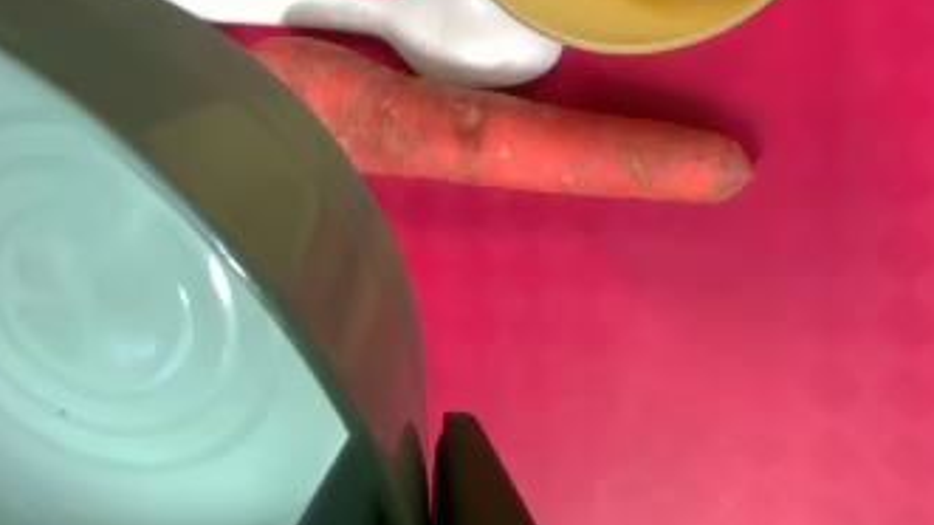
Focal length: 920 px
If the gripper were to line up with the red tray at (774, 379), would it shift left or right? Right.
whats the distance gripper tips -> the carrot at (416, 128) 154 mm.
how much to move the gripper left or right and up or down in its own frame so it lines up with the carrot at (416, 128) Left by 3 mm; down by 34 mm.
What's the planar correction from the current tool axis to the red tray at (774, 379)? Right by 91 mm; down by 90 mm.
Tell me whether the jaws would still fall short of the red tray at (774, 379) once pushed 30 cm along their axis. No.
